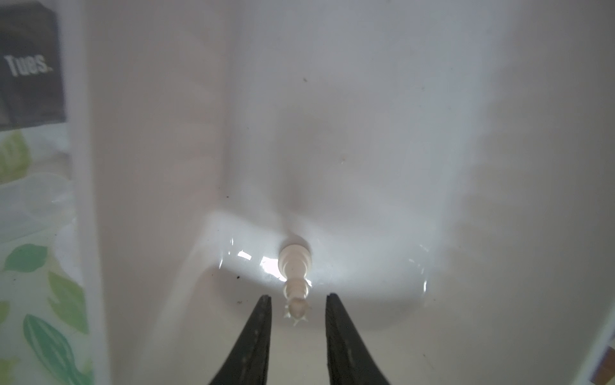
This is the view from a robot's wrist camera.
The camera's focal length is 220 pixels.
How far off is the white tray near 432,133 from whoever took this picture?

11.7 centimeters

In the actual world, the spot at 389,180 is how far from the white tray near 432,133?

3.2 centimeters

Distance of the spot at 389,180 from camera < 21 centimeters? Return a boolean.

true

